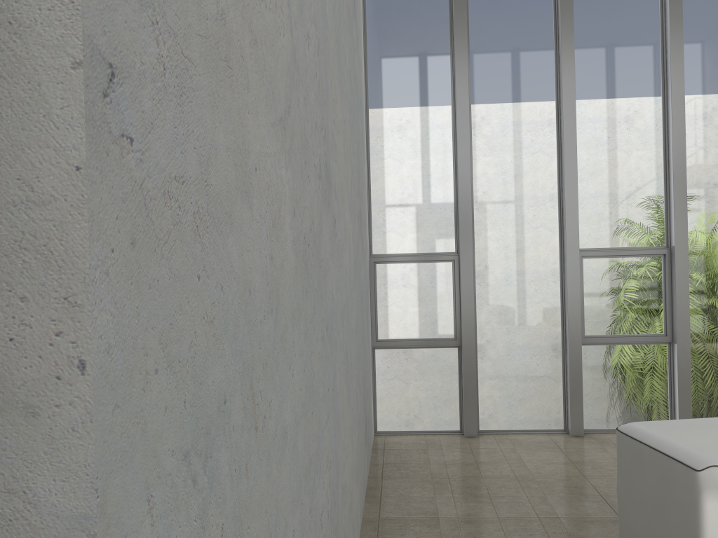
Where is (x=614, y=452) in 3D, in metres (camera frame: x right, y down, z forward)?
(2.02, 1.45, 4.93)

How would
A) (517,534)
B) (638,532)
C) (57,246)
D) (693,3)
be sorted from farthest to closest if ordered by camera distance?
(693,3)
(517,534)
(638,532)
(57,246)

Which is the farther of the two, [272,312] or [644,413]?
[644,413]

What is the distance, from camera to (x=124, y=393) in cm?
59

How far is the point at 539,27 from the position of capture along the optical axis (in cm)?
550

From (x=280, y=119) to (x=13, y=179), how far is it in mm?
935

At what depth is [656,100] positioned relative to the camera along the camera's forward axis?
5442 millimetres

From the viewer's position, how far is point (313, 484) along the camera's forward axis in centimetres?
178

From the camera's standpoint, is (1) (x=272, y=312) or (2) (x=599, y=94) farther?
(2) (x=599, y=94)

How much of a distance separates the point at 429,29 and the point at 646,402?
3829 millimetres

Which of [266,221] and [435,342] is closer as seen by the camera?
[266,221]

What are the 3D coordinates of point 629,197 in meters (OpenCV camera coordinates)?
(2.37, -0.63, 5.46)

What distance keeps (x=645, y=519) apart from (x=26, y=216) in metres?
3.08

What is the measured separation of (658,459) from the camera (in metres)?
2.75

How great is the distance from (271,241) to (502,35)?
4.91 metres

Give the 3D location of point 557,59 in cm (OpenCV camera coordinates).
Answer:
(175, -184, 546)

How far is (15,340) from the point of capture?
53cm

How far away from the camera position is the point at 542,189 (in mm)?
5511

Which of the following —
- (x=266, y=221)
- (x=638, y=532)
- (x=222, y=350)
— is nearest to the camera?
(x=222, y=350)

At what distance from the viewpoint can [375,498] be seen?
4.09m

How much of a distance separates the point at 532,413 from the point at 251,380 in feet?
16.1

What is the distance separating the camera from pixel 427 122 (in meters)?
5.57

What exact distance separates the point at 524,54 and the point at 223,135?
5.15 metres
